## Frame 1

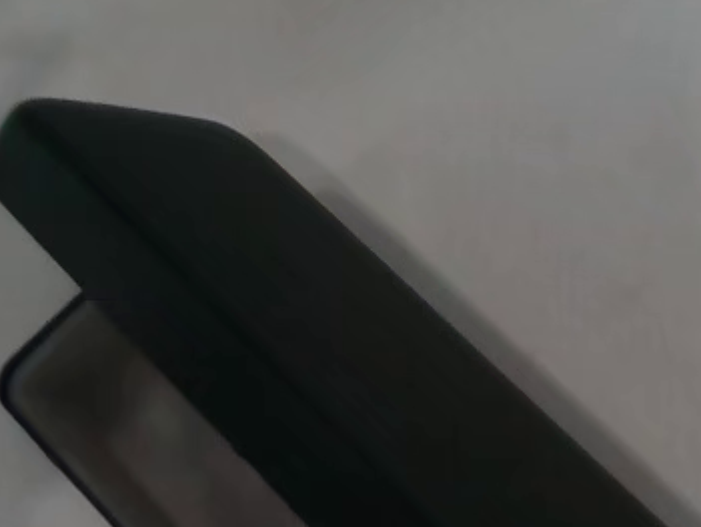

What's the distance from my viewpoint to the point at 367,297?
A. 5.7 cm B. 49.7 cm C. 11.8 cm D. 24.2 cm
D. 24.2 cm
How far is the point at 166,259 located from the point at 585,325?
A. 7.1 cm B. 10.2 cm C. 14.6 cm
B. 10.2 cm
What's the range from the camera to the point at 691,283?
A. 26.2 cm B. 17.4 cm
A. 26.2 cm
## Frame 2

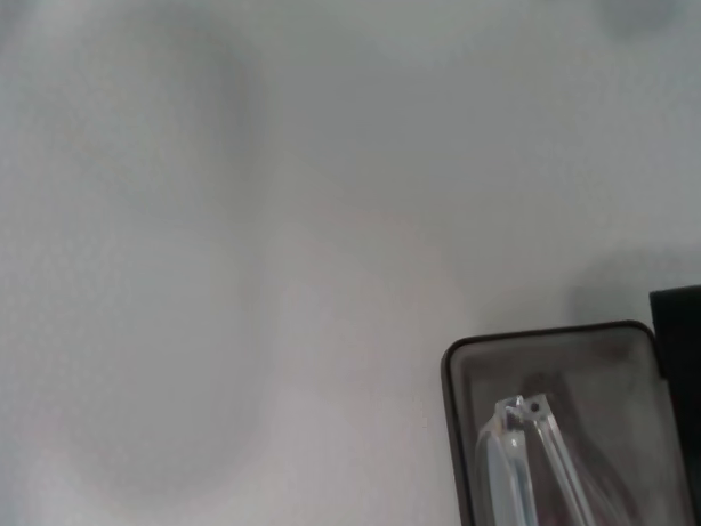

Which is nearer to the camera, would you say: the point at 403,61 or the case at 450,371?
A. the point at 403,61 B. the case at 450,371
B. the case at 450,371
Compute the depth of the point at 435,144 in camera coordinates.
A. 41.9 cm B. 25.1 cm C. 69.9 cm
B. 25.1 cm
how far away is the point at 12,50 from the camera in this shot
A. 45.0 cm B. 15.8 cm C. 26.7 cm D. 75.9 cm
C. 26.7 cm
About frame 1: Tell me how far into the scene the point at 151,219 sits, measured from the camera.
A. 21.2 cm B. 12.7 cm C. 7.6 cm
A. 21.2 cm
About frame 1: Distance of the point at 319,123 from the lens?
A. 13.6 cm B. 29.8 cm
B. 29.8 cm
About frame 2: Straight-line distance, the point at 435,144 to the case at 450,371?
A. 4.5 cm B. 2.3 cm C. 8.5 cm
C. 8.5 cm
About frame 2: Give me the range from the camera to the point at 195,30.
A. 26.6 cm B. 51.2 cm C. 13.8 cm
A. 26.6 cm
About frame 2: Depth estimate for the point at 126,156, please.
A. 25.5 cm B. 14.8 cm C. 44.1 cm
A. 25.5 cm
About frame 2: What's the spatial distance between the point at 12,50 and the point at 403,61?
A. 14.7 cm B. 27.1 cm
A. 14.7 cm
